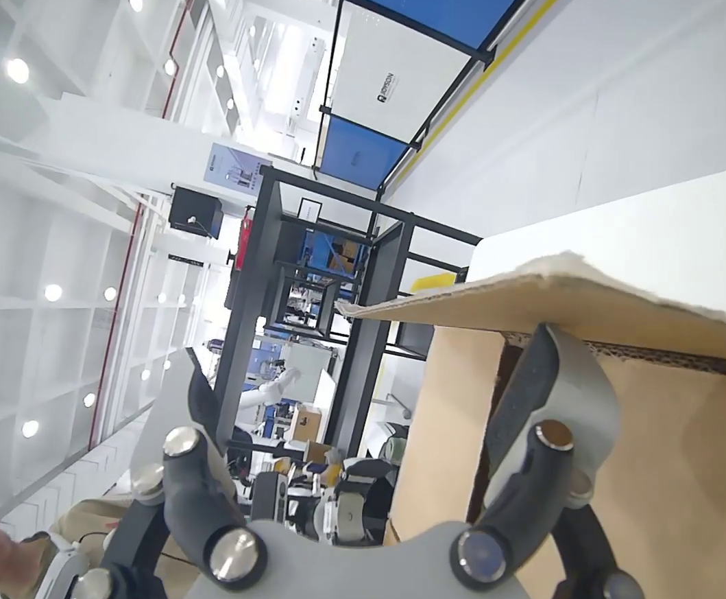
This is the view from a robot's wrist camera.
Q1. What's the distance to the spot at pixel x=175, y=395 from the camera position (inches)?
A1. 3.7 inches

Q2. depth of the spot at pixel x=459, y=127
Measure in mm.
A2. 2665 millimetres

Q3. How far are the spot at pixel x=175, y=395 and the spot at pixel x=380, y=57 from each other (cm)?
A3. 326.0 centimetres

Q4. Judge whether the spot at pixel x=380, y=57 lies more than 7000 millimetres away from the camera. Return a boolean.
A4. false

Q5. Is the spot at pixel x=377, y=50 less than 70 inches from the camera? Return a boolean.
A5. false

